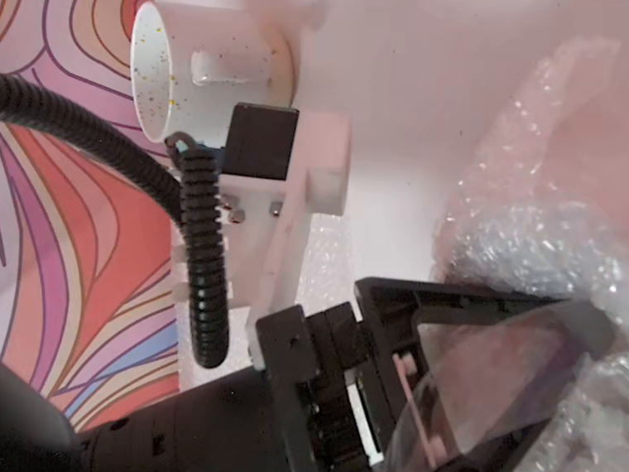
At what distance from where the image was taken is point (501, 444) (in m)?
0.154

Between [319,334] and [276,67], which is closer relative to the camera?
[319,334]

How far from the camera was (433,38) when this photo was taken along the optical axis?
288 mm

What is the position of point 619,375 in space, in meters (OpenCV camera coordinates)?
(0.076, 0.032, 0.131)

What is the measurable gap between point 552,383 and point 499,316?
0.077ft

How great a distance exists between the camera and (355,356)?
0.554ft

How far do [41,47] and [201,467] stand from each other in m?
0.626

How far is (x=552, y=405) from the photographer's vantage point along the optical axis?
0.511 feet

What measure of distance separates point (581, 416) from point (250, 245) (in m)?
0.120

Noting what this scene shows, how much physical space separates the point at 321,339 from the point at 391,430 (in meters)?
0.036

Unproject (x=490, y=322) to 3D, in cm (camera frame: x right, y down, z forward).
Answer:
(5.5, 2.5, 16.8)

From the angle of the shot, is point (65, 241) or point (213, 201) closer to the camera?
point (213, 201)

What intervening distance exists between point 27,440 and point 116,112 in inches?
24.22

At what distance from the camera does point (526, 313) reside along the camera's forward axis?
16.3 cm

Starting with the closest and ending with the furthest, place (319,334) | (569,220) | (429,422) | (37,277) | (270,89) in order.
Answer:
1. (569,220)
2. (429,422)
3. (319,334)
4. (270,89)
5. (37,277)

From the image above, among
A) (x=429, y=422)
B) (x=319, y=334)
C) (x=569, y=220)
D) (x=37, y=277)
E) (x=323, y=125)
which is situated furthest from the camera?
(x=37, y=277)

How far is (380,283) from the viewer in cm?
16.5

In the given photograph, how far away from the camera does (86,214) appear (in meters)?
0.705

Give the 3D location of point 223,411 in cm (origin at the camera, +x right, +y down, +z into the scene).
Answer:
(-2.6, 4.9, 18.2)

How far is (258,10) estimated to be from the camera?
46.1 centimetres

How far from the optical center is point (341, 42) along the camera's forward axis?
0.365m

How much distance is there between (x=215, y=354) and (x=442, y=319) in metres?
0.069
